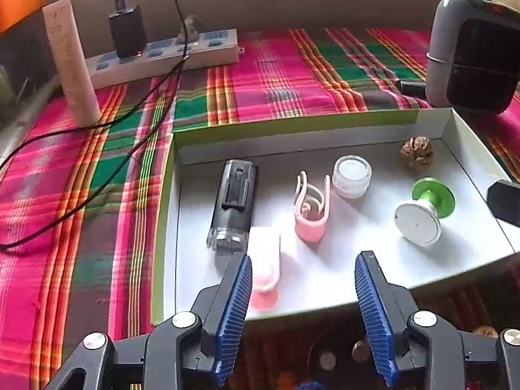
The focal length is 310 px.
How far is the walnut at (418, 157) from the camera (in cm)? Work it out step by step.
Actual size ≈ 2.6 cm
Edges: (412, 138), (422, 169)
Size in the image = sqrt((422 - 412)^2 + (169 - 138)^2) = 33 px
Depth = focal length * actual size / size in the image = 310 * 2.6 / 33 = 24.4 cm
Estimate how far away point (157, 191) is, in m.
0.221
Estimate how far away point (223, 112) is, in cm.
29.4
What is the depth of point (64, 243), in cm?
18.4
